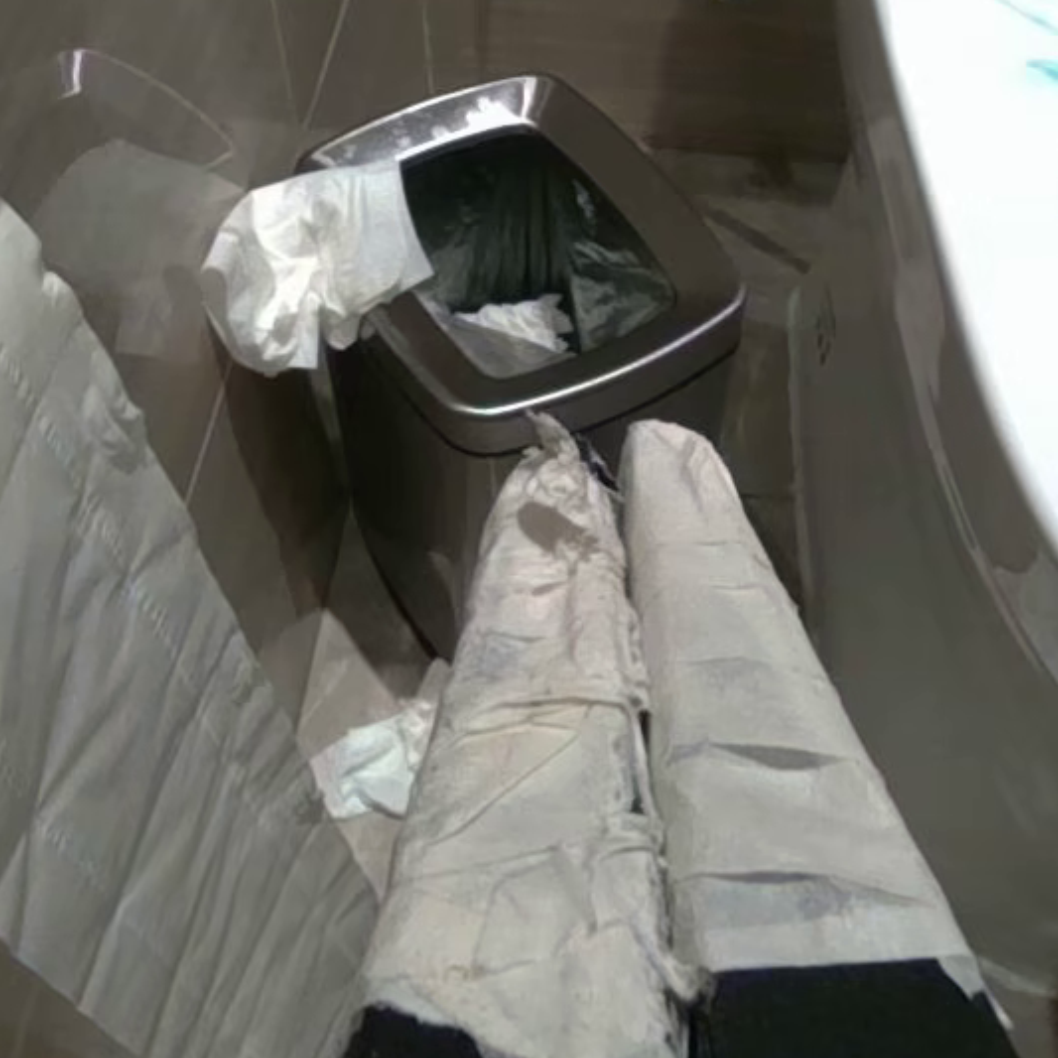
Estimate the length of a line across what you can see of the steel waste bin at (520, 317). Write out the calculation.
Actual size ≈ 22.4 cm
Opposite edges: (337, 426), (699, 212)
Size in pixels = √((699 − 337)² + (426 − 212)²) = 421 px
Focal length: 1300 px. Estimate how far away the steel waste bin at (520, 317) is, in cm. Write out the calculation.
Depth = focal length × actual size / size in pixels = 1300 × 22.4 / 421 = 69.2 cm
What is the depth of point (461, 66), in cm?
111.0
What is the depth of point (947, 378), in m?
0.48
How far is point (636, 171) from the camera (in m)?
0.70
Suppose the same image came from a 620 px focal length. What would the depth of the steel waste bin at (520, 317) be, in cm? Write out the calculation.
Depth = focal length × actual size / size in pixels = 620 × 22.4 / 421 = 33.0 cm
